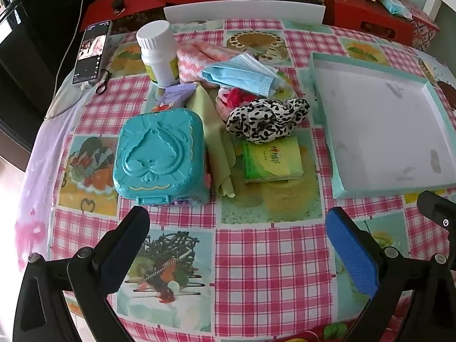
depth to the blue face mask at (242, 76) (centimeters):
21.9
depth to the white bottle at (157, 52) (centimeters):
24.7
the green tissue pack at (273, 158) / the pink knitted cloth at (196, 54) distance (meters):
0.175
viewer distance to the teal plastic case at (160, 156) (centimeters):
15.5
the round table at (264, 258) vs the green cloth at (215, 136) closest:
round table
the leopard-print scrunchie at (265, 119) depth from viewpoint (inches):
7.9
